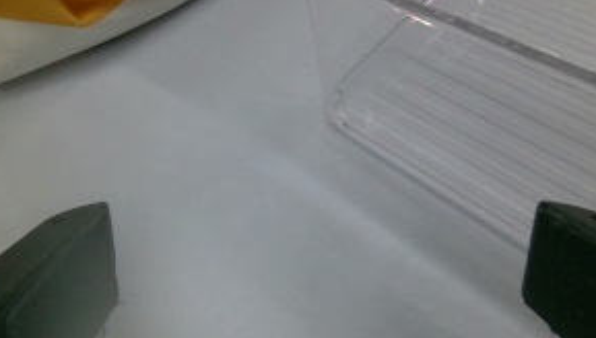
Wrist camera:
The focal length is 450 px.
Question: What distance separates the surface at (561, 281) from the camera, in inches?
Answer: 3.4 inches

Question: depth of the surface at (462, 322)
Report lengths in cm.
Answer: 14.5 centimetres

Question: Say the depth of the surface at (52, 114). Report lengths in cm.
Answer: 21.8 centimetres

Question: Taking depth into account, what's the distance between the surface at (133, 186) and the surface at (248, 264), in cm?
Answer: 6.5 centimetres

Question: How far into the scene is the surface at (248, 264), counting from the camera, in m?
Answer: 0.165 metres

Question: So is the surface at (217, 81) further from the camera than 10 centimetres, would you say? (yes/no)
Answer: yes

